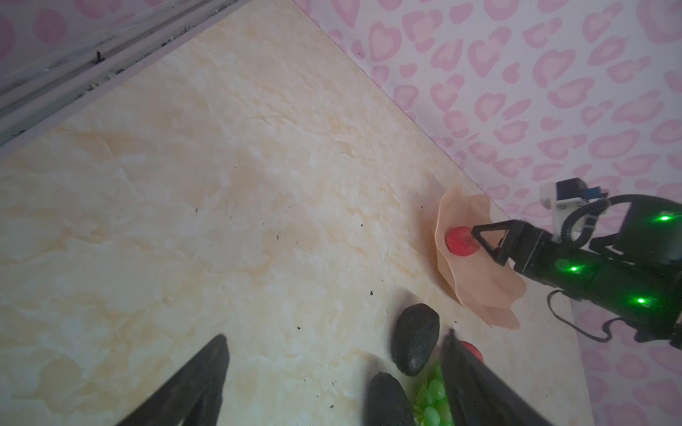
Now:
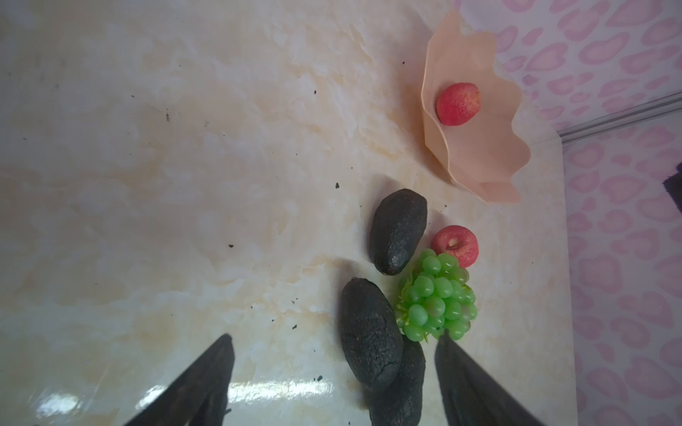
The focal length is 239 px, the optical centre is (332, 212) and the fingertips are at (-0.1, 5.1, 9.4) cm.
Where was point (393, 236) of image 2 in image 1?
[412, 341]
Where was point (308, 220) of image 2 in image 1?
[350, 317]
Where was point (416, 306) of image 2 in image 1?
[430, 409]
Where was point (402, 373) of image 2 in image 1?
out of view
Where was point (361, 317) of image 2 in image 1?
[386, 407]
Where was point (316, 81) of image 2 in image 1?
[363, 218]
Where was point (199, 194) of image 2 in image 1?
[285, 288]
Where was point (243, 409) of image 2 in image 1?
out of view
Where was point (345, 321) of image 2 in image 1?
[371, 409]
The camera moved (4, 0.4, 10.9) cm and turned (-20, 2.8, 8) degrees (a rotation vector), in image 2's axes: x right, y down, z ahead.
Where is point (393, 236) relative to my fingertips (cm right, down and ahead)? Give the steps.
In image 1: (412, 341)
Lens distortion: small
Corrected for the turn = (412, 341) rotated by (20, -2.8, -8) degrees = (401, 237)
Shift in x = 401 - 393 = 8 px, too small to triangulate
Estimated depth ≈ 24.1 cm
Right of the camera = (x - centre x) * depth / focal length = (393 - 332) * 24.1 / 239 = 6.2 cm
Down from the camera = (y - centre y) * depth / focal length = (236 - 212) * 24.1 / 239 = 2.4 cm
From the fingertips = (right, down, depth) - fingertips = (6.2, 2.4, 24.1) - (-0.1, 5.1, 9.4) = (6.3, -2.7, 14.7) cm
If I closed now, would that point be between the fingertips? no
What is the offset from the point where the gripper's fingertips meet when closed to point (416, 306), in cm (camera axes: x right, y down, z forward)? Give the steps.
In image 1: (430, 409)
Lens distortion: small, but non-square pixels can throw off triangulation
Estimated depth ≈ 23.7 cm
Right of the camera ≈ 8.3 cm
Down from the camera ≈ 8.8 cm
From the fingertips = (right, down, depth) - fingertips = (8.3, 8.8, 23.7) - (-0.1, 5.1, 9.4) = (8.4, 3.7, 14.3) cm
If I closed now, would that point be between the fingertips? no
